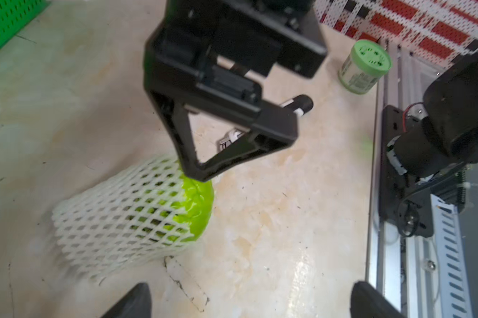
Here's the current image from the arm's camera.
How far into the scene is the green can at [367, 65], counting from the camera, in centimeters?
The depth is 37.1 centimeters.
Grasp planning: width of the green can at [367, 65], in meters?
Probably around 0.059 meters.
